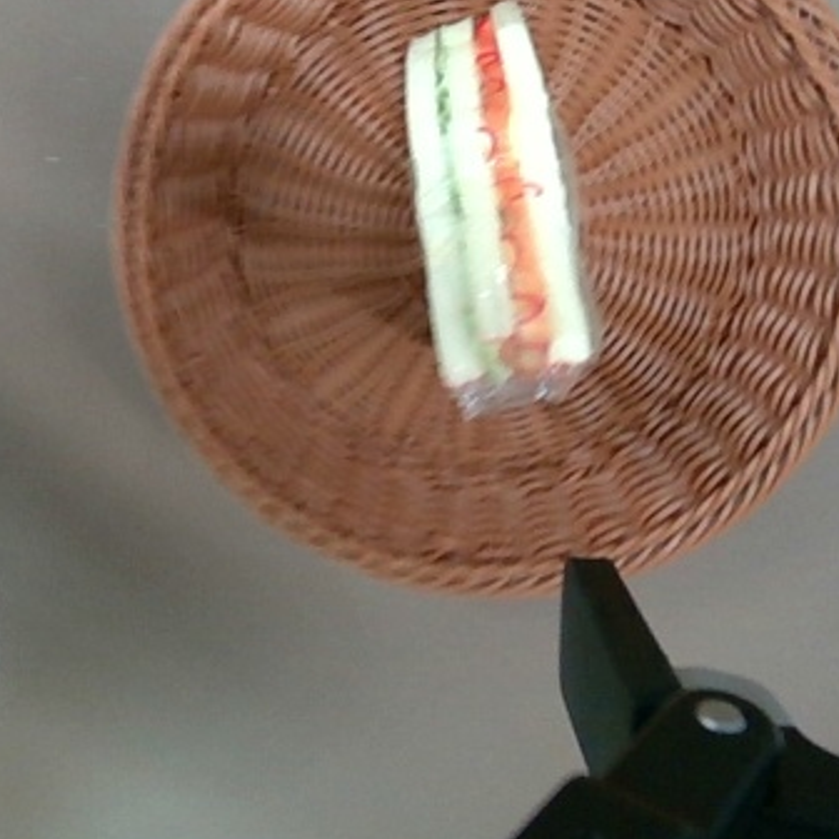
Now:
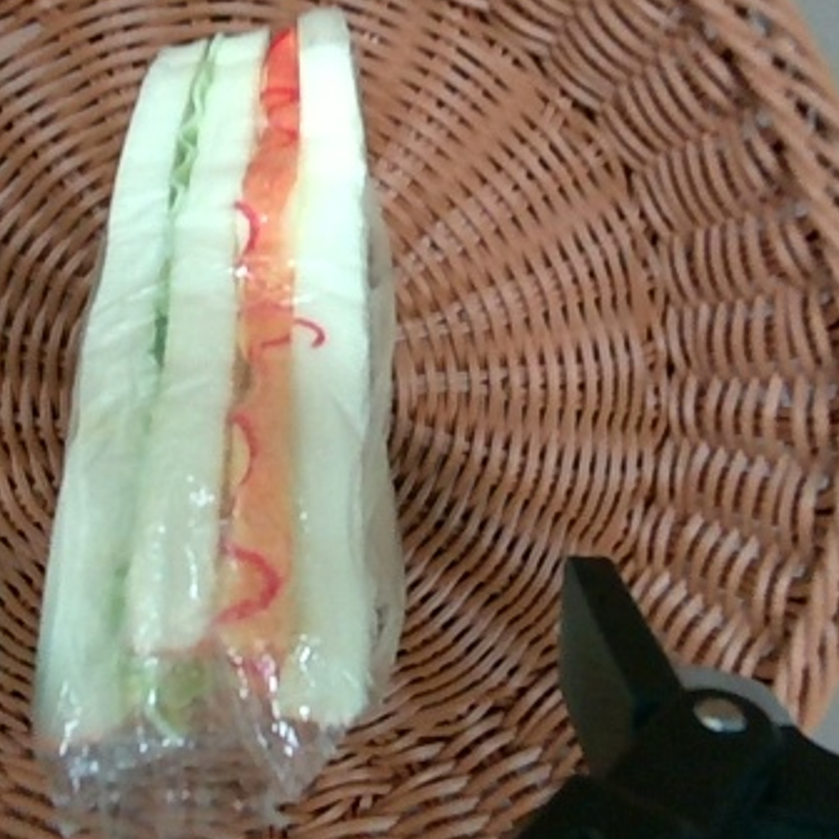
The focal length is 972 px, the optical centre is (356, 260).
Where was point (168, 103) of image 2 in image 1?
[425, 74]
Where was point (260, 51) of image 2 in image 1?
[471, 32]
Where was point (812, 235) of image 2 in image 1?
[819, 86]
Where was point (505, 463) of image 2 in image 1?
[652, 252]
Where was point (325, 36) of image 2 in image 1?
[509, 19]
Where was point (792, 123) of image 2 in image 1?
[795, 24]
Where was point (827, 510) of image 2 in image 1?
out of view
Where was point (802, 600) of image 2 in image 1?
out of view
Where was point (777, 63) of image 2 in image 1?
out of view
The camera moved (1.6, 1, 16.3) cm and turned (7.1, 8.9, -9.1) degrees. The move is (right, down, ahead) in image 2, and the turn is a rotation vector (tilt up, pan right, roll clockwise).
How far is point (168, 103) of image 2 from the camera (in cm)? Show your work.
Match in image 1: (425, 74)
Lens distortion: small
With the camera's turn undone = (425, 74) rotated by (-7.1, -8.9, 9.1) degrees = (293, 198)
Shift in x = 293 - 168 = 125 px
Pixels from centre = 293 - 356 = -63 px
Depth = (focal length × move right - pixels from centre × move ahead) / shift = (972 × 1.6 - (-63) × 16.3) / 125 = (1555.2 - (-1026.9)) / 125 = 2582.1 / 125 = 20.7 cm
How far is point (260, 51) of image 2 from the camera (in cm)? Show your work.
Match in image 1: (471, 32)
Lens distortion: small
With the camera's turn undone = (471, 32) rotated by (-7.1, -8.9, 9.1) degrees = (343, 166)
Shift in y = 166 - 51 = 115 px
Pixels from centre = 166 - 260 = -94 px
Depth = (focal length × move down - pixels from centre × move ahead) / shift = (972 × 1 - (-94) × 16.3) / 115 = (972 - (-1532.2)) / 115 = 2504.2 / 115 = 21.8 cm
